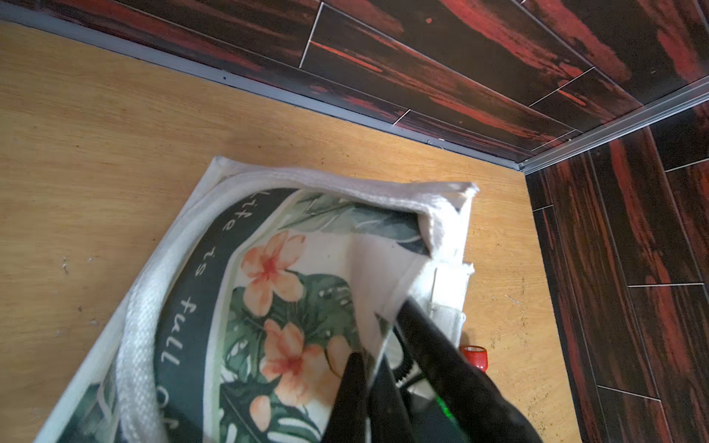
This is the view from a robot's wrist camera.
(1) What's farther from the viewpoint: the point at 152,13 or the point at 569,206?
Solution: The point at 569,206
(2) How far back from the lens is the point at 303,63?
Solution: 38.3 cm
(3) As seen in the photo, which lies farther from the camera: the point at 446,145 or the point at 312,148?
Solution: The point at 446,145
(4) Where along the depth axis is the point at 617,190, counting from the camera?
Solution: 62.1 cm
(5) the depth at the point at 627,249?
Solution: 60.4 cm
